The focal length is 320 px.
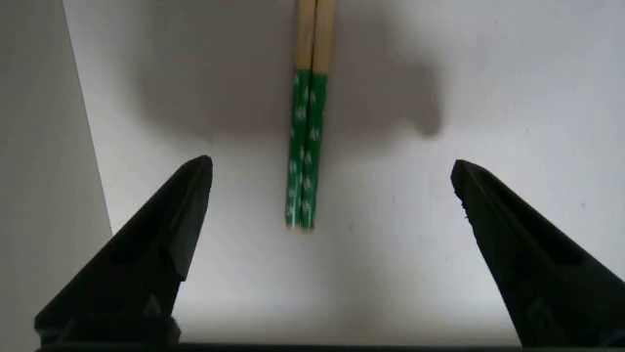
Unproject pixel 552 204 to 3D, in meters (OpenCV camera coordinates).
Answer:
(0.126, 0.015, 0.165)

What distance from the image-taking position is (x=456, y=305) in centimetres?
18.7

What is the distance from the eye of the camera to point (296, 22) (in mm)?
135

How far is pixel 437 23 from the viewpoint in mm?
136

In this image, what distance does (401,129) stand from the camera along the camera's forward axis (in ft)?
0.496

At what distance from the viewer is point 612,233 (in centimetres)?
17.0

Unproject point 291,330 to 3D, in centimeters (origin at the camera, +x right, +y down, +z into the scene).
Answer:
(-1.2, 9.2, 19.0)

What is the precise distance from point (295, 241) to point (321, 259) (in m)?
0.018

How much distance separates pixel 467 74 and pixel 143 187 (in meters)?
0.162

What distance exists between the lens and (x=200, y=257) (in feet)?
0.564

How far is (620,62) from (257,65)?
0.163 meters

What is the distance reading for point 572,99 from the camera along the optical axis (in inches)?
5.81

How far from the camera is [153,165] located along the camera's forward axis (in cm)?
15.4

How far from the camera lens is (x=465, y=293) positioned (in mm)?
184

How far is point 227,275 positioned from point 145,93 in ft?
0.334

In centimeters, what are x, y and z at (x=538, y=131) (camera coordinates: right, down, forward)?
(11.0, -2.2, 15.2)

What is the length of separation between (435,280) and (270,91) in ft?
0.448

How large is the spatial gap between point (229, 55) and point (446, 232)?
14.0 cm

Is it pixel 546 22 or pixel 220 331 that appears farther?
pixel 220 331
